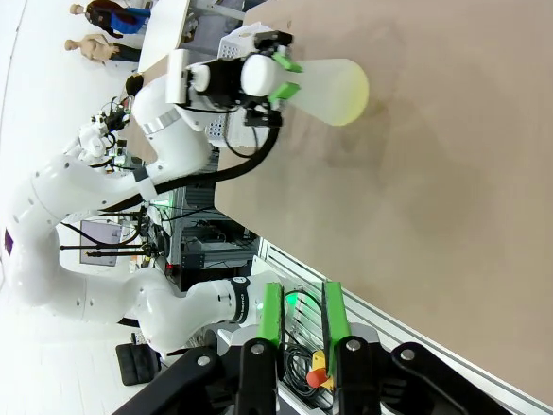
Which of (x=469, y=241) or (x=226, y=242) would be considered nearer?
(x=469, y=241)

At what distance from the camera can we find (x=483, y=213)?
1.183 ft

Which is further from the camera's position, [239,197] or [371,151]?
[239,197]

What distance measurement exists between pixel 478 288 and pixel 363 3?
19.65 inches

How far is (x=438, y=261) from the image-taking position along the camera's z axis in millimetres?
411

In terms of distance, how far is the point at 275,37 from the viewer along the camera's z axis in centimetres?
40.3

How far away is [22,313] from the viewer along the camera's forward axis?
317.4 cm

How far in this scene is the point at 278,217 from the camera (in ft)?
2.349

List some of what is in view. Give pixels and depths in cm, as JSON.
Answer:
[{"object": "flask", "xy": [333, 90], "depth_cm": 46.2}]

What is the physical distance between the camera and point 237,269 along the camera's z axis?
7.824 feet

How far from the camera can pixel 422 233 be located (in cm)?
43.5

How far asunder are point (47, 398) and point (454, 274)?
3251mm

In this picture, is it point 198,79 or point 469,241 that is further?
point 198,79

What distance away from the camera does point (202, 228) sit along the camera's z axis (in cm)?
228.0

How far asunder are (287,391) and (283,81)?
732 millimetres

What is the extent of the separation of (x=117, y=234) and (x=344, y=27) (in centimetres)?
220.7

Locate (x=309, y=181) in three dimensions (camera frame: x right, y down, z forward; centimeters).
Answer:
(6.2, -4.8, 63.7)

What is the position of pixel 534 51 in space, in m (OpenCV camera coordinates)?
(0.302, -0.189, 0.293)
